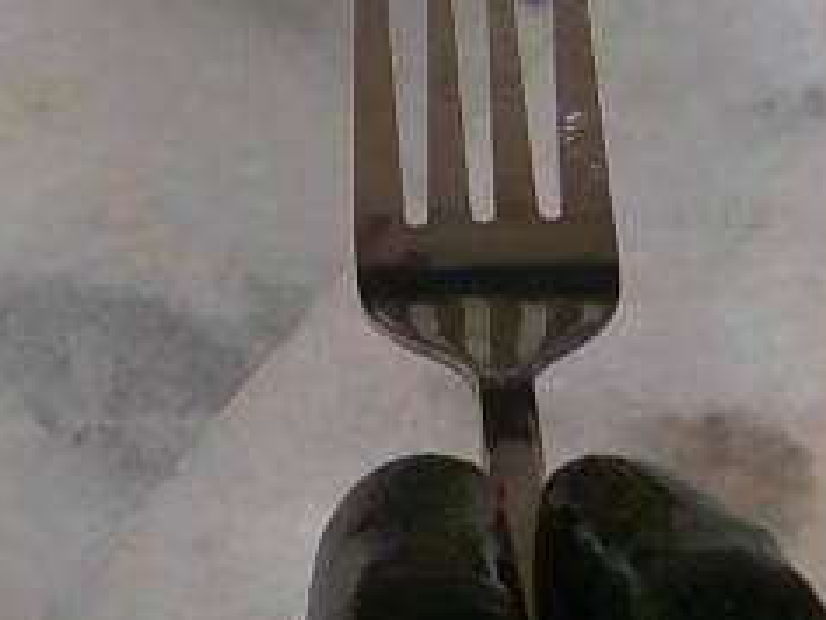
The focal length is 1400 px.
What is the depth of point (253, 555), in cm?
66.4
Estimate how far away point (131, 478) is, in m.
0.667
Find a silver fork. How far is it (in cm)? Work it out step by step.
Pixel: (502, 295)
Endpoints: (359, 264), (613, 233)
Size in pixels = √((613 − 359)² + (264 − 233)²) = 256 px
Real size ≈ 2.2 cm
Distance = focal length × real size / size in pixels = 1400 × 2.2 / 256 = 12.0 cm
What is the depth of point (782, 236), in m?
0.705
